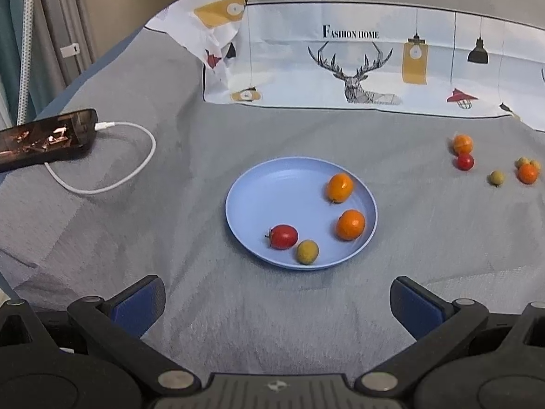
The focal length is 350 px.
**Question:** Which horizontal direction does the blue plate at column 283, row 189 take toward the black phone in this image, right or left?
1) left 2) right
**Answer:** 1

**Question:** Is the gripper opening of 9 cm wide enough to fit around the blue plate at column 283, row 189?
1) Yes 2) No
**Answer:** 2

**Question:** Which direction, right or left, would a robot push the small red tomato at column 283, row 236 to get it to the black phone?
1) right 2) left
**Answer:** 2

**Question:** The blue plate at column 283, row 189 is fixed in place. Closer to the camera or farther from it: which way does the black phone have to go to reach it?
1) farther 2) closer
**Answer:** 1

